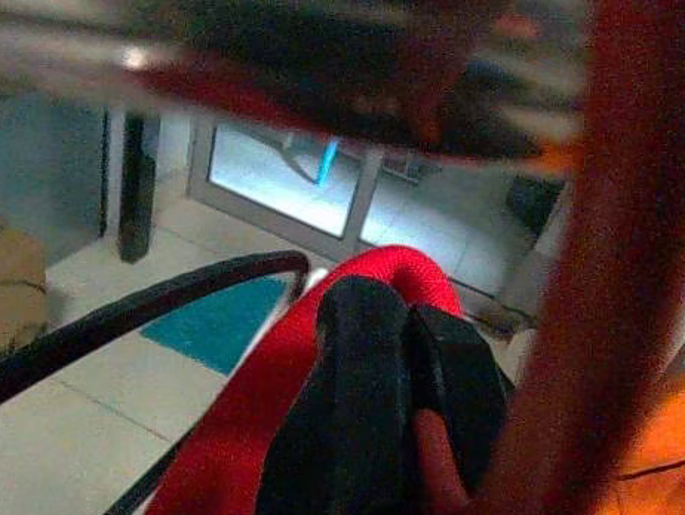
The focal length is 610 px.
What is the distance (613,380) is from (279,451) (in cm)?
3.5

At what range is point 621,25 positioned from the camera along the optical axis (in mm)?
53

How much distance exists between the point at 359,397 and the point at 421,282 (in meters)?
0.074

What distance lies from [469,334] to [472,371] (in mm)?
11

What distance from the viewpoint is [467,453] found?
0.227 feet

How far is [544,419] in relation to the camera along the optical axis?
0.061 meters

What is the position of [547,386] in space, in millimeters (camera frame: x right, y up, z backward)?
(21, -13, -60)

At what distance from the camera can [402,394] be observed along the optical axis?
6.9cm

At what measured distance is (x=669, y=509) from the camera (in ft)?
1.102

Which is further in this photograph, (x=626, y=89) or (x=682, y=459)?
(x=682, y=459)

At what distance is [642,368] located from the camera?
57 mm

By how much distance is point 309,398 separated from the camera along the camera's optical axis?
0.068m

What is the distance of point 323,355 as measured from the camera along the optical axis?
74 mm

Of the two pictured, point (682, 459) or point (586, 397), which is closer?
point (586, 397)

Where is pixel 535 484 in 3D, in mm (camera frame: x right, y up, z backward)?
(19, -23, -61)

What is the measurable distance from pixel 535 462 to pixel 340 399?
21 mm

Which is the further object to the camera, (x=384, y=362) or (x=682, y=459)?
(x=682, y=459)

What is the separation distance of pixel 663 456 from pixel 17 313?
937mm

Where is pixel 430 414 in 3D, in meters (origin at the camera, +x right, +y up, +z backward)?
(0.010, -0.018, -0.068)

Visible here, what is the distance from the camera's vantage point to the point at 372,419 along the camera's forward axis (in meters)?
0.066
